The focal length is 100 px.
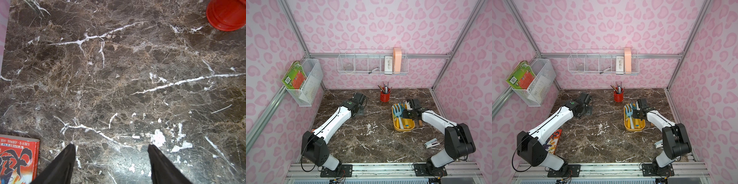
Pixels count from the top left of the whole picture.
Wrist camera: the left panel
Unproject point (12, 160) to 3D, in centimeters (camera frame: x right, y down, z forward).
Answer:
(-29.2, 17.1, 23.9)

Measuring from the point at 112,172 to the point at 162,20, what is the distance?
380 mm

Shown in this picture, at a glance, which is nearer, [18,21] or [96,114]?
[96,114]

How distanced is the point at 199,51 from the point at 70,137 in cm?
38.2

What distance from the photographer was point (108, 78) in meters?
0.271

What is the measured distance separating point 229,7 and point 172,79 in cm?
16.2

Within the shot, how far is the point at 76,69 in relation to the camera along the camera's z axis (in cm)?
27.4

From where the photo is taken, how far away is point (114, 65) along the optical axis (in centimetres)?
27.3

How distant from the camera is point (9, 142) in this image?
0.798 feet

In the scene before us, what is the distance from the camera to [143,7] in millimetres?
286

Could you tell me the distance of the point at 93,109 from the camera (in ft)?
0.868

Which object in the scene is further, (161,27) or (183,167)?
(161,27)

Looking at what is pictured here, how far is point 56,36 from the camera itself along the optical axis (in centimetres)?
28.4

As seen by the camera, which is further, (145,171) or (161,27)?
(161,27)

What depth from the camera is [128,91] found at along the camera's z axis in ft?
0.876

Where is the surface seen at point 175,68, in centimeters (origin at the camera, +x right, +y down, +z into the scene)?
(12.7, -5.5, 27.0)

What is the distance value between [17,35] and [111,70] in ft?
1.055
